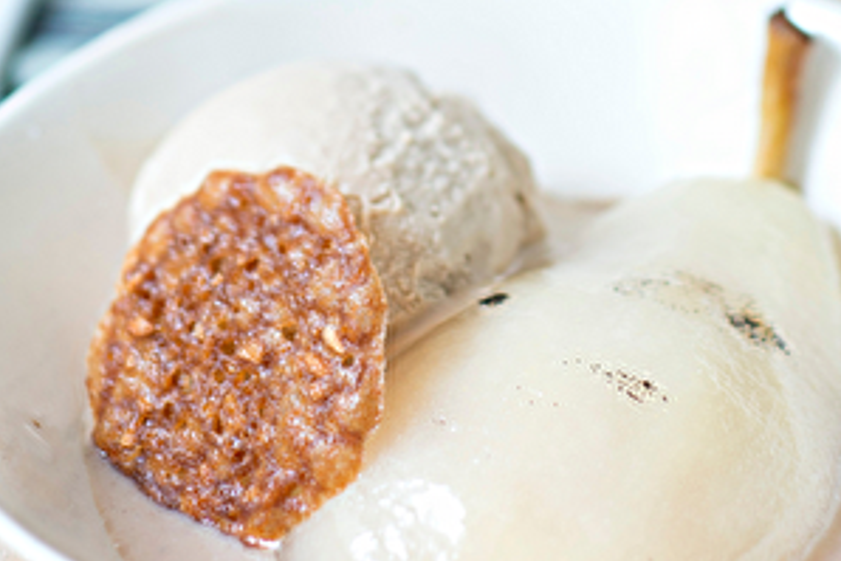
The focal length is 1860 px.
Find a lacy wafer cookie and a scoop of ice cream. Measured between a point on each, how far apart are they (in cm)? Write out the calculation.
Lacy wafer cookie: at (244, 353), depth ~ 24.3 cm
Scoop of ice cream: at (373, 162), depth ~ 25.7 cm
Offset across the image ~ 3.1 cm
Depth offset = 25.7 - 24.3 = 1.4 cm
Total distance = sqrt(offset across the image**2 + depth offset**2) = sqrt(3.1**2 + 1.4**2) = 3.4 cm
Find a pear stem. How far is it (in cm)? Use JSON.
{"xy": [780, 94], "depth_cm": 28.7}
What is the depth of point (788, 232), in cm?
27.7
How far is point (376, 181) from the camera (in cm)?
25.5
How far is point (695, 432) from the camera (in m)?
0.23
